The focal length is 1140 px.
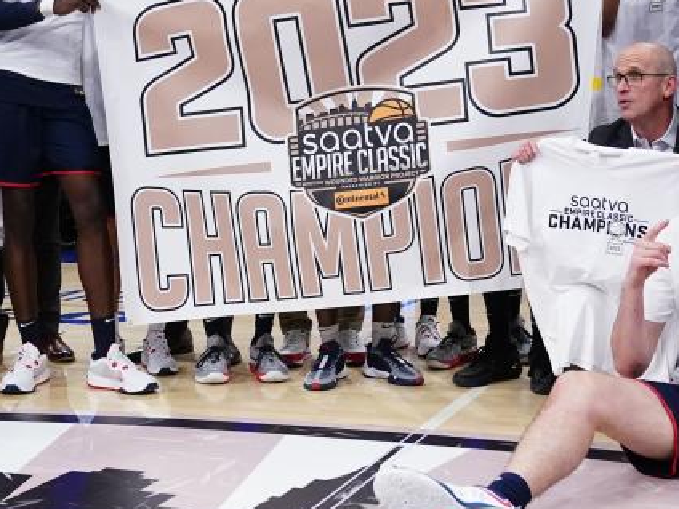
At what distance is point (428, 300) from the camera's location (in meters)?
4.98

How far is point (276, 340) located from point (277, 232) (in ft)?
4.08

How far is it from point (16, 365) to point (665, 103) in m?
2.51

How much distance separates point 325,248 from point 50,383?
3.93 feet

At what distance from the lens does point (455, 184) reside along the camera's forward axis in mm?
4133

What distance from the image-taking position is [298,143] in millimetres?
4208

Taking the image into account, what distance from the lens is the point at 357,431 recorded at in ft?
11.8

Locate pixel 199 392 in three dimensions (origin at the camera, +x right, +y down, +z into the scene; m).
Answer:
(-0.51, 0.50, 4.22)

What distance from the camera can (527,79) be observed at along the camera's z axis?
13.4ft

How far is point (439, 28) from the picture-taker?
4.14 meters

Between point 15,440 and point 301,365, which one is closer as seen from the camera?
point 15,440

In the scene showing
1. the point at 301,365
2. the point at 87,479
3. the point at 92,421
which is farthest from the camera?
the point at 301,365

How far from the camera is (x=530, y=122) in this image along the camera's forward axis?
4075mm

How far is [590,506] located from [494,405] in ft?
3.59

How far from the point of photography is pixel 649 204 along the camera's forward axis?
11.7 feet

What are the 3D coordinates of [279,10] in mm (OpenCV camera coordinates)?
(-223, -909, 4206)

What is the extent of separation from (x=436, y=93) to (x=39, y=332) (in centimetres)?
178

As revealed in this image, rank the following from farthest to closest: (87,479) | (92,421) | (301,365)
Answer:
(301,365) > (92,421) > (87,479)

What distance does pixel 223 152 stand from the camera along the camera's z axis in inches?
168

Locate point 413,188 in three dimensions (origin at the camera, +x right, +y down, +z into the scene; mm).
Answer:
(272, -244, 4155)

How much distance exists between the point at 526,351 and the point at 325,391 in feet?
3.25
